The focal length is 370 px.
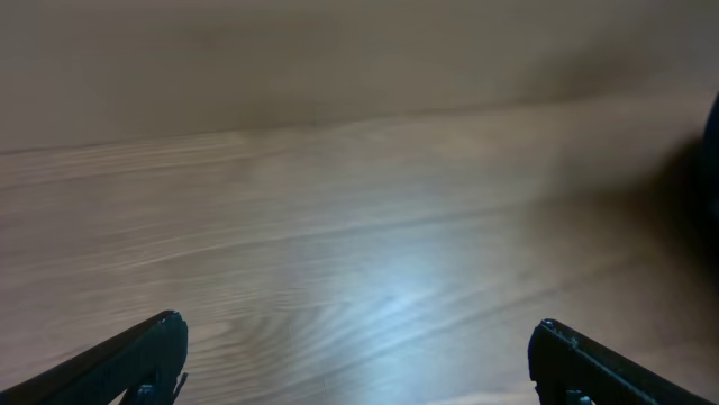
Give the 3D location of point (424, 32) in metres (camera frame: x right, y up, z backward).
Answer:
(0.068, 0.183, -0.388)

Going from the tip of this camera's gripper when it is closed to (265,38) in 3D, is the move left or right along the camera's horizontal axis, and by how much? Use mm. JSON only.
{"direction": "left", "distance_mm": 93}

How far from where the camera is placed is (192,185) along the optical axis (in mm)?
468

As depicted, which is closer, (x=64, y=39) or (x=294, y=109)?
(x=64, y=39)

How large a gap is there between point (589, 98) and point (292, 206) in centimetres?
50.1

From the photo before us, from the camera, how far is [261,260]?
43.9 cm

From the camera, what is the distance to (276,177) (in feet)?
1.58

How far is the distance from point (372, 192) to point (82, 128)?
368 mm

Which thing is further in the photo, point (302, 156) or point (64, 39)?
point (302, 156)

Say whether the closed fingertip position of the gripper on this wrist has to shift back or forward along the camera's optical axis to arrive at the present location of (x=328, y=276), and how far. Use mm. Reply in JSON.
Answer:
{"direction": "forward", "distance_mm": 343}

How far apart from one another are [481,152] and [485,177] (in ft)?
0.13

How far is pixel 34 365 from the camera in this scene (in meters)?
0.38

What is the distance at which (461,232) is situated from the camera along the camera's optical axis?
0.47 m

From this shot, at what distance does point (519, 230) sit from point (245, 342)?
36.7 cm

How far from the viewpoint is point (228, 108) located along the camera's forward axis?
45.4cm

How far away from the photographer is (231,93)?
42.9 centimetres

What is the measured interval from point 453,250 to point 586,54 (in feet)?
1.03

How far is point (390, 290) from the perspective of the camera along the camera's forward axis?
43.8 cm

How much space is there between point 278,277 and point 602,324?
15.74 inches

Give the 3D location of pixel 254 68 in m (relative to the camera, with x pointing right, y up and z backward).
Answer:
(-0.116, 0.147, -0.395)

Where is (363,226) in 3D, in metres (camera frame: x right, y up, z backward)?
(0.003, -0.029, -0.467)

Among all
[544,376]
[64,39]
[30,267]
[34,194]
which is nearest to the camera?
[544,376]

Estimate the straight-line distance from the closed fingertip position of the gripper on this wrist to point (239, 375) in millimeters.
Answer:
354

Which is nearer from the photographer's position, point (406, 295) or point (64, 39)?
point (64, 39)

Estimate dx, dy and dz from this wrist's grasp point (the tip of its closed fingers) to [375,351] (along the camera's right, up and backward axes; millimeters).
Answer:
(18, -133, -315)

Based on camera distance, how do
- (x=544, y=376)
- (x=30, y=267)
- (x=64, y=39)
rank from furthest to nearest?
(x=30, y=267) > (x=64, y=39) > (x=544, y=376)

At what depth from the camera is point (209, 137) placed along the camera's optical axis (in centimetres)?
49.7
